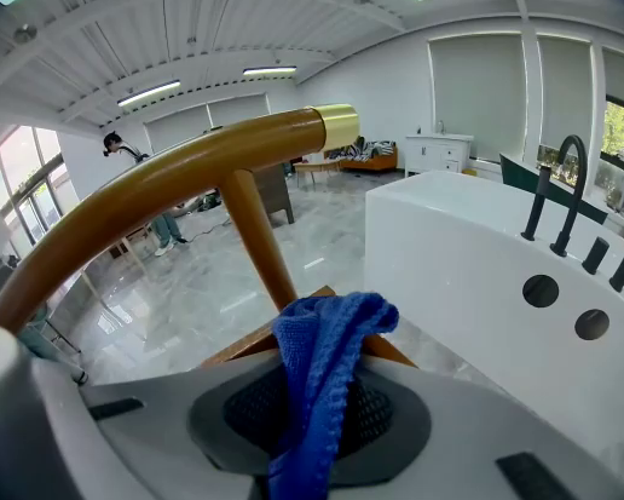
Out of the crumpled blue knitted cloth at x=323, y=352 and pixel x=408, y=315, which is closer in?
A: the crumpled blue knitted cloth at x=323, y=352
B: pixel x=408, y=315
A: the crumpled blue knitted cloth at x=323, y=352
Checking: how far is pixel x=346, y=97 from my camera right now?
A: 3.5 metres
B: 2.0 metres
A: 3.5 metres
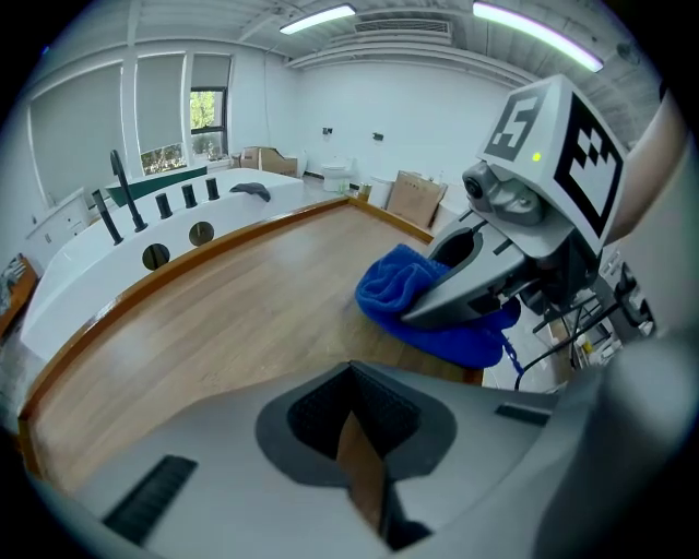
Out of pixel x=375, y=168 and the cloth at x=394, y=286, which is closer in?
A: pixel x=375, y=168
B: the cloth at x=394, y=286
B: the cloth at x=394, y=286
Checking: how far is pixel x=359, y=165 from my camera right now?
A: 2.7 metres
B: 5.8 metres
A: 2.7 metres
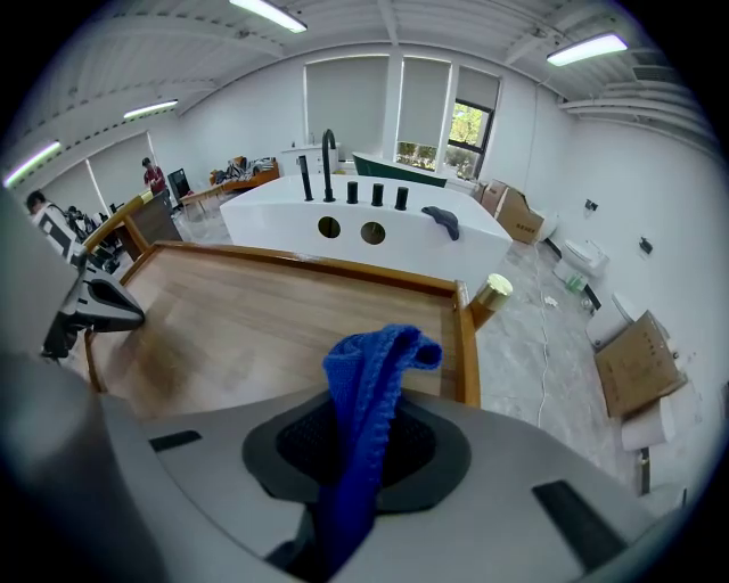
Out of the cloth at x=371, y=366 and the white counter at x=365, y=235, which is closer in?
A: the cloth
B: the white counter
A: the cloth
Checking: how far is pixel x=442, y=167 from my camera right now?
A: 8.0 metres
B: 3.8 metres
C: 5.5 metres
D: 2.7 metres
D: 2.7 metres
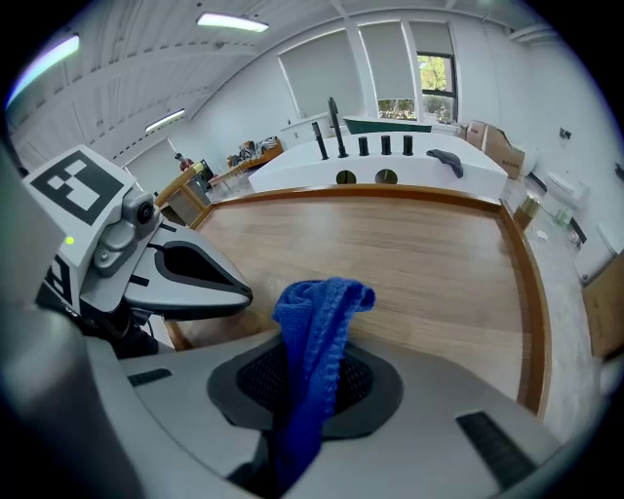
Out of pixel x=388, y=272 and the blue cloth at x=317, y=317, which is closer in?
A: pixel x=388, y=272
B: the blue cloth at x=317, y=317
B: the blue cloth at x=317, y=317
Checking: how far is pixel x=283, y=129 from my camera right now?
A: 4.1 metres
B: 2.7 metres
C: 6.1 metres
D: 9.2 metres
B: 2.7 metres
